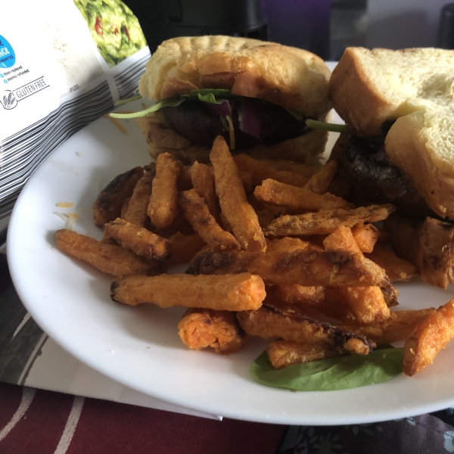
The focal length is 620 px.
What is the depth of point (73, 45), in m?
0.37
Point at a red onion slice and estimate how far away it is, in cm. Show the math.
Pixel: (250, 117)
Opposite edges: (249, 97), (252, 135)
Apparent size = √((252 - 249)² + (135 - 97)²) = 38 px
Real size ≈ 2.0 cm
Depth = focal length × real size / apparent size = 620 × 2.0 / 38 = 32.6 cm
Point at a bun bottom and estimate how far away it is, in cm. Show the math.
Pixel: (202, 152)
Opposite edges: (146, 138), (323, 150)
Apparent size = √((323 - 146)² + (150 - 138)²) = 177 px
Real size ≈ 10.0 cm
Depth = focal length × real size / apparent size = 620 × 10.0 / 177 = 35.0 cm
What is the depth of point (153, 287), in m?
0.26
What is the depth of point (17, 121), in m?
0.34
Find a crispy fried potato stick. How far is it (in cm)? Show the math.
Pixel: (295, 266)
Opposite edges: (192, 262), (384, 272)
Apparent size = √((384 - 192)² + (272 - 262)²) = 192 px
Real size ≈ 7.6 cm
Depth = focal length × real size / apparent size = 620 × 7.6 / 192 = 24.5 cm
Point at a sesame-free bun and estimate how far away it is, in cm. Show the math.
Pixel: (240, 72)
Opposite edges: (147, 63), (328, 81)
Apparent size = √((328 - 147)² + (81 - 63)²) = 182 px
Real size ≈ 9.6 cm
Depth = focal length × real size / apparent size = 620 × 9.6 / 182 = 32.7 cm
